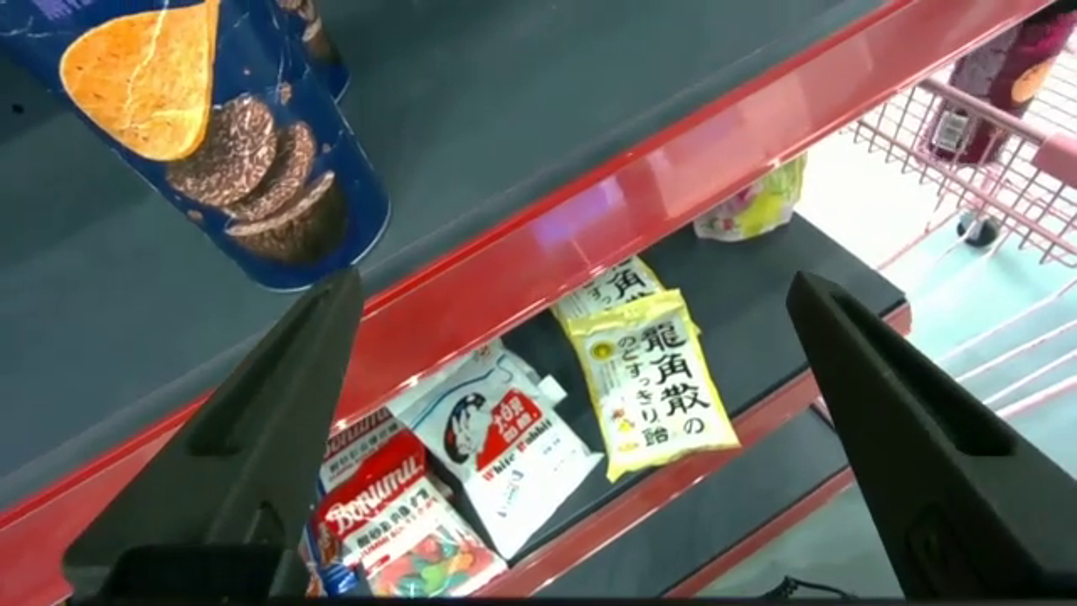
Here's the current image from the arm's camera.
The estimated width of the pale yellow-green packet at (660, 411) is 12.5 cm.
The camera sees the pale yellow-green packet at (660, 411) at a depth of 56.5 cm.
